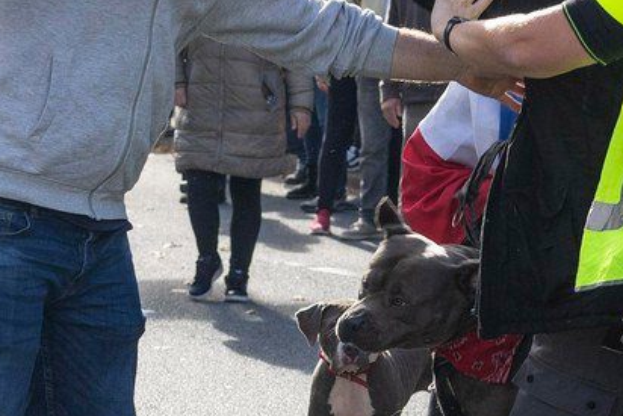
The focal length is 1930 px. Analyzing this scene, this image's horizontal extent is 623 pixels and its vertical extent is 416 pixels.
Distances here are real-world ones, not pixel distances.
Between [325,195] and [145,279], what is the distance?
2.25 m

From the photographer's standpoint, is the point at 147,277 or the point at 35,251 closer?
the point at 35,251

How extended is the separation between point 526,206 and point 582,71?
0.29 m

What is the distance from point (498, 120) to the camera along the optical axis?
4461mm

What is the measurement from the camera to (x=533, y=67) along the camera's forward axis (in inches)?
138

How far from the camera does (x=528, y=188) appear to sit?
3849 millimetres

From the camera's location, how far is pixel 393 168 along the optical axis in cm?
1269

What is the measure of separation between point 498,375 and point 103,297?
912 mm

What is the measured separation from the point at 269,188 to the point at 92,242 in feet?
37.0

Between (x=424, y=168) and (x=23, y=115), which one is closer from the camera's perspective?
(x=23, y=115)

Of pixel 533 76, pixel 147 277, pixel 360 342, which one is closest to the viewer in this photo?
pixel 533 76

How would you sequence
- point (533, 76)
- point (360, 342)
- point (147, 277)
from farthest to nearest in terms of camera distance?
point (147, 277) > point (360, 342) > point (533, 76)

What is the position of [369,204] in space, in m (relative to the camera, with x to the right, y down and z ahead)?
(0.37, -0.02, 12.18)

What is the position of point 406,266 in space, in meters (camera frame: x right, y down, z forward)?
(0.20, 0.13, 4.16)

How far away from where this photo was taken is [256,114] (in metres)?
9.99

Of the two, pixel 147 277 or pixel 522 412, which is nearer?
pixel 522 412

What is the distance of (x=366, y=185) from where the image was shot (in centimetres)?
1212

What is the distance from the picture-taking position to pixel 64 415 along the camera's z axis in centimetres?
387

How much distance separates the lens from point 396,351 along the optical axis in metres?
4.55

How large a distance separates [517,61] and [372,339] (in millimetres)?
865

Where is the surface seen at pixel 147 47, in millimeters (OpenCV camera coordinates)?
(-312, -305, 3652)

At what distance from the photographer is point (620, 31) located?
3394mm

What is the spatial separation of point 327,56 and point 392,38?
0.14 meters
